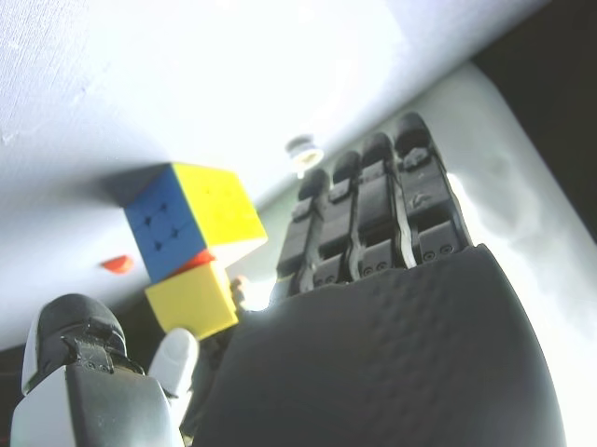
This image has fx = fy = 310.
Operator: I need to know: is the spot at (495, 88) nearer the camera than the spot at (34, 71) is?
(A) No
(B) Yes
Robot: A
Operator: What distance is the spot at (479, 115) from the camera at?
(A) 38 cm
(B) 18 cm
(C) 9 cm
(D) 4 cm
Robot: A
Operator: quick q: the spot at (167, 189) under 10 cm from the cam?
(A) Yes
(B) No
Robot: B
Operator: hey which is further back, the spot at (182, 262) or the spot at (534, 158)
(A) the spot at (182, 262)
(B) the spot at (534, 158)
Robot: B
Operator: What's the camera depth reading for the spot at (178, 193)?
(A) 3 cm
(B) 28 cm
(C) 14 cm
(D) 7 cm
Robot: B
Operator: How long would a straight line from the spot at (182, 262) to the spot at (479, 115) be?
(A) 19 cm
(B) 38 cm
Robot: B
